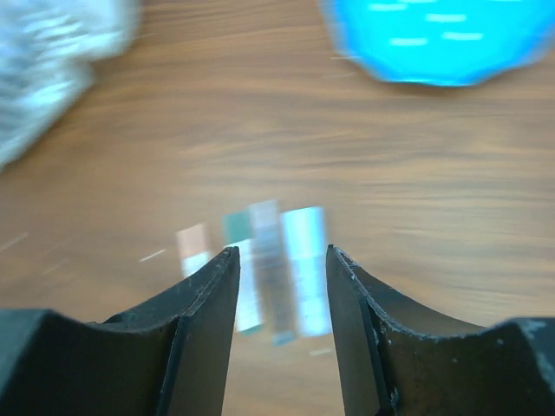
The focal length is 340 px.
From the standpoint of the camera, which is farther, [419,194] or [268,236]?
[268,236]

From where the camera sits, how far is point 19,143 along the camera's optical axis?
441mm

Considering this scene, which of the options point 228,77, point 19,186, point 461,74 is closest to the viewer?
point 461,74

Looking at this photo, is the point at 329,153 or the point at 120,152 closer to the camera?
the point at 329,153

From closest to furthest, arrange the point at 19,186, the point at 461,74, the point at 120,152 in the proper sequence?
1. the point at 461,74
2. the point at 120,152
3. the point at 19,186

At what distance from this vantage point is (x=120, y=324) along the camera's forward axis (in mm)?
67

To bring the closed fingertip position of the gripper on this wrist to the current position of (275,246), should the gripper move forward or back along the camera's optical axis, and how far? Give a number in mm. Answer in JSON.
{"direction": "forward", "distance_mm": 189}

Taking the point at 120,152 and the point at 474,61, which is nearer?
the point at 474,61

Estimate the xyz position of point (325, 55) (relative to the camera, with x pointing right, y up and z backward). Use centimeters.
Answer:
(4.1, 15.7, -33.9)

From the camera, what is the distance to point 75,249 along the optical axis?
41.3 cm

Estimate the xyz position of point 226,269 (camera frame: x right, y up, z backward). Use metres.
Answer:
(-0.020, -0.019, -0.118)

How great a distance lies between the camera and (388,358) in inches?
2.43

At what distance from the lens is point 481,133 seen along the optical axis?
0.960 ft

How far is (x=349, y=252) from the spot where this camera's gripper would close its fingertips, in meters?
0.181

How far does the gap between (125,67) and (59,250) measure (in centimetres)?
24.0

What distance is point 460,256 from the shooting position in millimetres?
290

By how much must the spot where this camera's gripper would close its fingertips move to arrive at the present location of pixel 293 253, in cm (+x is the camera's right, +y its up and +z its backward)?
(1.0, -2.0, -17.3)

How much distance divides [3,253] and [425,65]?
1.815 ft

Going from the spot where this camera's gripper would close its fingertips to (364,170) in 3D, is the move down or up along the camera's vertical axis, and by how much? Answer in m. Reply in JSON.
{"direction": "up", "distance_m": 0.058}

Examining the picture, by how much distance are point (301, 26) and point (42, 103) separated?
0.326 m

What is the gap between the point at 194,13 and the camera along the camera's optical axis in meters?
0.389

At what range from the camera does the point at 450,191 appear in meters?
0.297

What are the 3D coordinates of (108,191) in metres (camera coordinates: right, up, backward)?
(-0.209, 0.027, -0.404)

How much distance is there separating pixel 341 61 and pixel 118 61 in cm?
27.5

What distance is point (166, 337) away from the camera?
6.1 cm

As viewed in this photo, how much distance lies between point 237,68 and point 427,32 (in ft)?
0.627

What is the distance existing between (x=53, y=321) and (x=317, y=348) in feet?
1.021
